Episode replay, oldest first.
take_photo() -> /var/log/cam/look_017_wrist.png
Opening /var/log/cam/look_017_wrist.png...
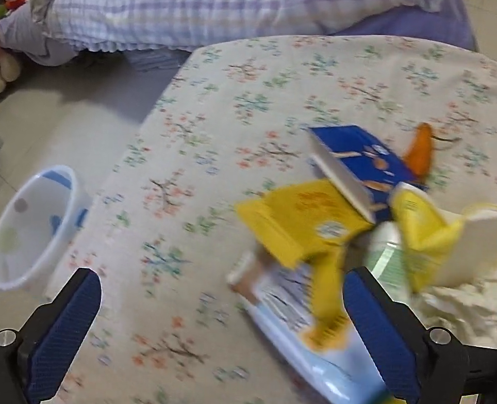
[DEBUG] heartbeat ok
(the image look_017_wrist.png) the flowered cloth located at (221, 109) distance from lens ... 35.5 centimetres.
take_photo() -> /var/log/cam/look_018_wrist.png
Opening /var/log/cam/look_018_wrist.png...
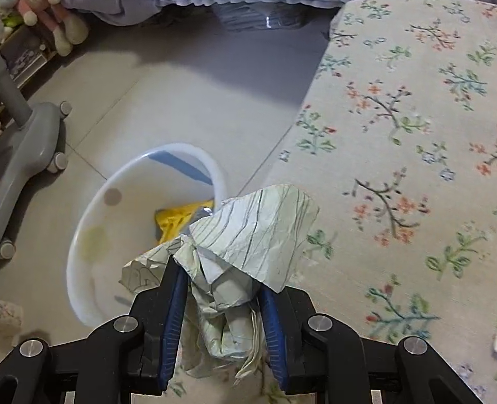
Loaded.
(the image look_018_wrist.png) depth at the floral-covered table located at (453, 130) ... 19.8 centimetres.
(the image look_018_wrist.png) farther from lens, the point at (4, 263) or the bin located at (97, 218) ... The point at (4, 263).
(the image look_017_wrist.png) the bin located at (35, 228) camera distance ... 41.0 centimetres.
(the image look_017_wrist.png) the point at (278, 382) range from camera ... 19.5 centimetres.
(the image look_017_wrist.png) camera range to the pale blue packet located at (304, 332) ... 16.5 centimetres.
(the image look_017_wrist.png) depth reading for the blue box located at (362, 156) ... 25.5 centimetres.
